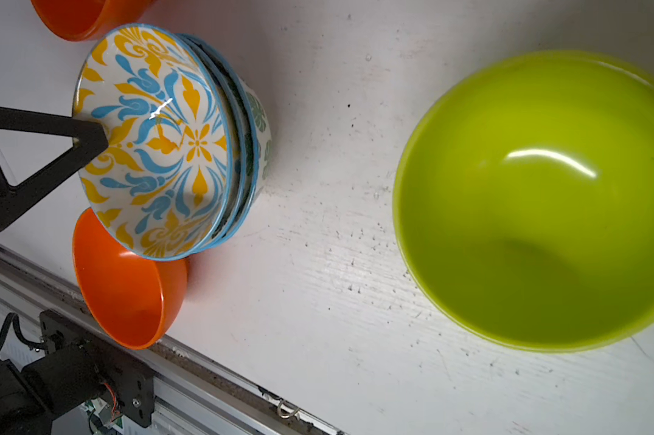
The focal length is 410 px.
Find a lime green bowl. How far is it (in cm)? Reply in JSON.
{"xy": [556, 197], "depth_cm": 19.4}
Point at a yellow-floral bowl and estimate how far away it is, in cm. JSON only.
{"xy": [163, 179], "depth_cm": 26.8}
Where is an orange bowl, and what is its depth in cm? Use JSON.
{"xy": [131, 288], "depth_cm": 35.6}
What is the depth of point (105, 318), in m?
0.346
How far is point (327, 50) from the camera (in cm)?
24.6
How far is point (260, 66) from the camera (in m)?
0.272
